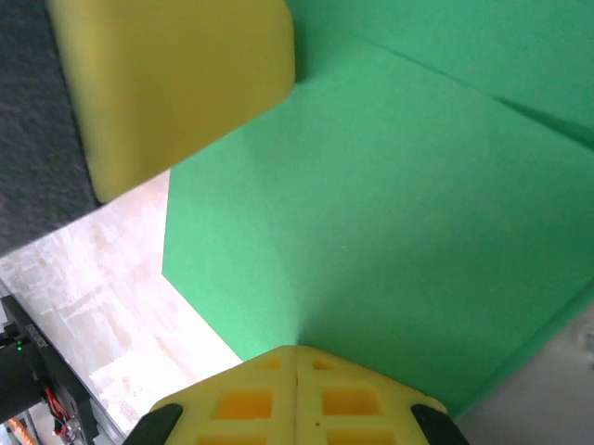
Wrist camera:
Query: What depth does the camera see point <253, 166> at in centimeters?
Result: 8.2 centimetres
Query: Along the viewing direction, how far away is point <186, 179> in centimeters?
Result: 10.1 centimetres
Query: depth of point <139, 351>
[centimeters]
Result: 16.8 centimetres
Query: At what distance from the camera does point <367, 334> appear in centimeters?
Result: 7.5 centimetres
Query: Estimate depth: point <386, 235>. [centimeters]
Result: 6.6 centimetres
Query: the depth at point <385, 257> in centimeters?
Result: 6.7 centimetres
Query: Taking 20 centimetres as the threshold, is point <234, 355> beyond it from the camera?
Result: no
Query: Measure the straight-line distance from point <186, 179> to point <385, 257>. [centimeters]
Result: 6.1 centimetres
